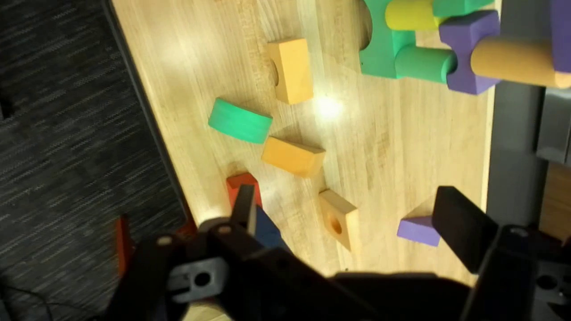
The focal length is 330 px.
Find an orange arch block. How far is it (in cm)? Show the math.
Location: (288, 51)
Edges: (286, 40), (296, 103)
Size in pixels = sqrt((296 - 286)^2 + (103 - 40)^2) = 64 px
Actual size: about 7.6 cm
Depth = focal length * actual size / size in pixels = 330 * 7.6 / 64 = 39.2 cm
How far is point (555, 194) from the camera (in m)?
2.594
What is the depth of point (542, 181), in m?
2.661
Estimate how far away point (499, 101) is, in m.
2.153
